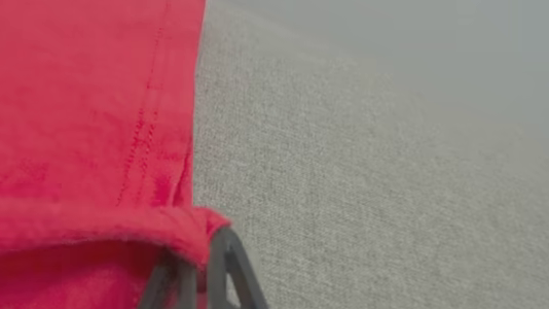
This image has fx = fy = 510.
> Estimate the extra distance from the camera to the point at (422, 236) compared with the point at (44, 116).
About 6.9 cm.
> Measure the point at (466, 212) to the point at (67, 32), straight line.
About 17.7 cm.
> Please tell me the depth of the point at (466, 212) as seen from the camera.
About 23.2 cm.
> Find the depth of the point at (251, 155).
About 18.9 cm.
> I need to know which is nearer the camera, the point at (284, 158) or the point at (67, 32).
The point at (67, 32).
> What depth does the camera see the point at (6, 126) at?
About 12.6 cm.
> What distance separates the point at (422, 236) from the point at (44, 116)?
About 14.3 cm.
